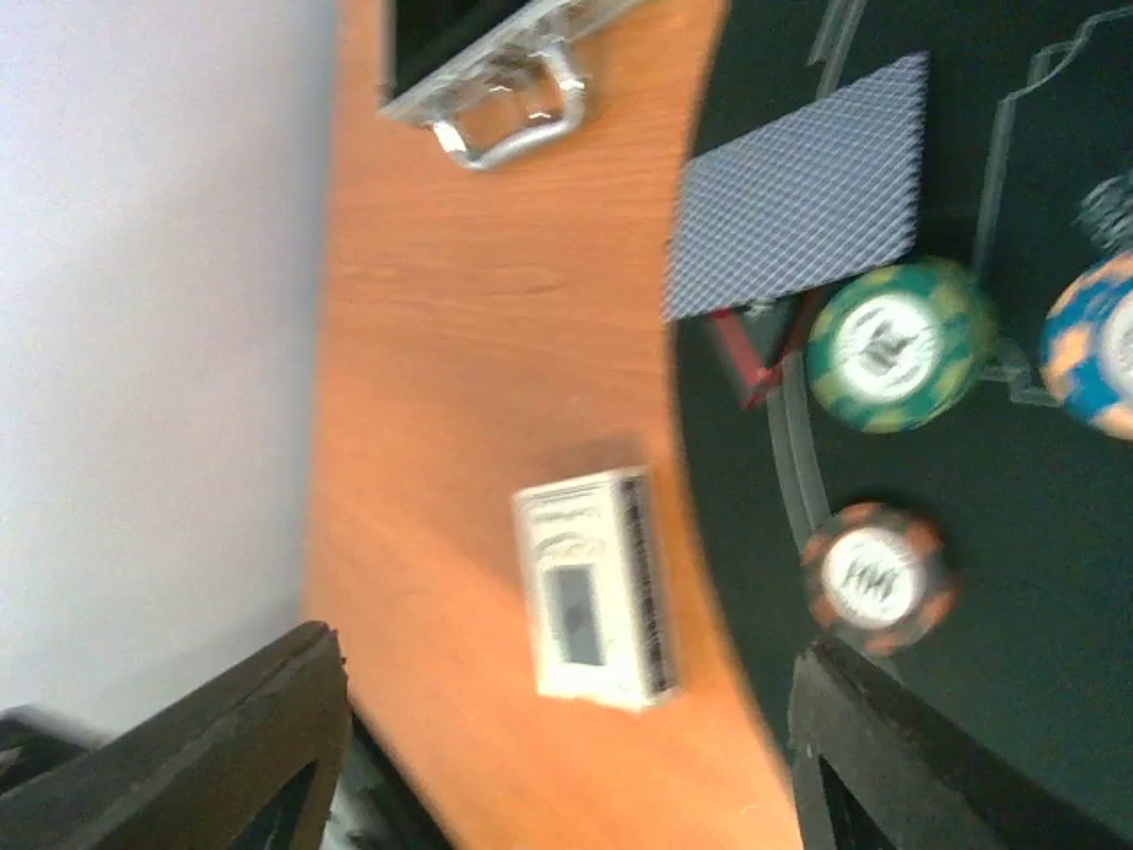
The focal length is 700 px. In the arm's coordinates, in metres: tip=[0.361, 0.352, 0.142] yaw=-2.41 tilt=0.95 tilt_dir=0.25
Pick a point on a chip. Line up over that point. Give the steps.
Chip: pixel (882, 585)
Spot straight below the gripper: (977, 538)
Gap right in the image ≈ -0.021 m
Gap up in the image ≈ -0.016 m
Image right, in the arm's axes = (cos(yaw), sin(yaw)) = (cos(-2.41), sin(-2.41)) = (-0.744, -0.668)
Image up, in the arm's axes = (-sin(yaw), cos(yaw)) = (0.668, -0.744)
Move = gap right × image right + gap up × image up = -0.021 × (-0.744, -0.668) + (-0.016) × (0.668, -0.744) = (0.005, 0.026) m
Target = tip + move = (0.361, 0.352) + (0.005, 0.026) = (0.366, 0.378) m
Distance to move = √(0.005² + 0.026²) = 0.026 m
Lined up before the move (within 0.02 m)? 0.026 ≥ 0.02, so no
